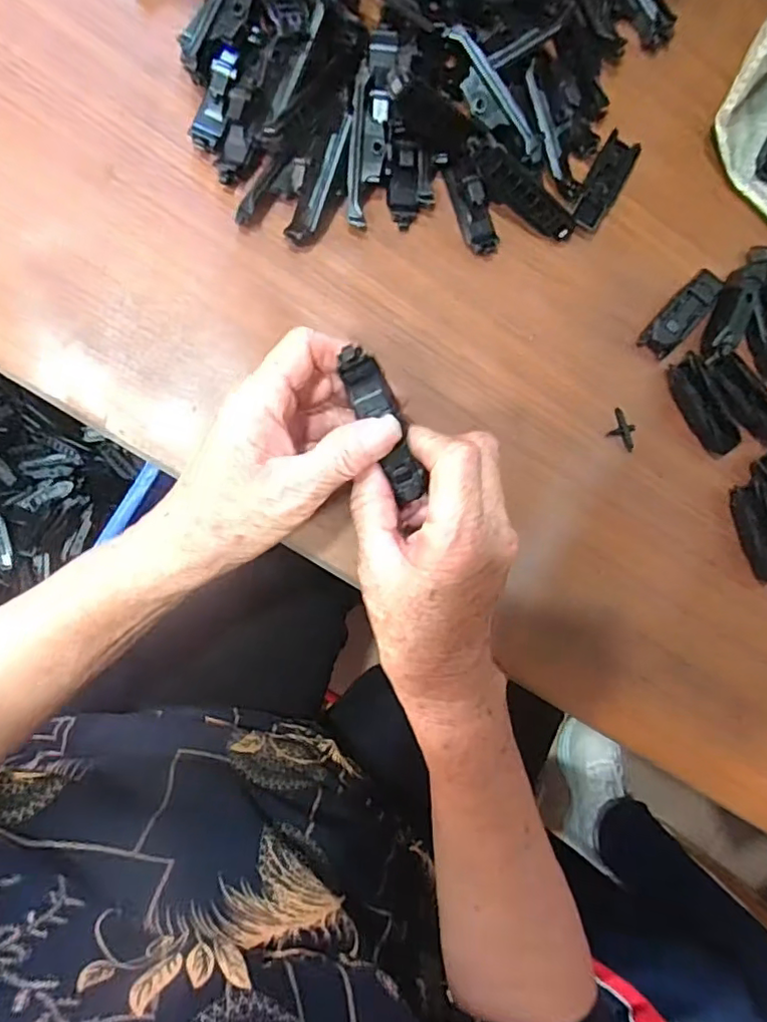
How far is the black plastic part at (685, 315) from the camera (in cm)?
36.9
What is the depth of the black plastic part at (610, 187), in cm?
36.4
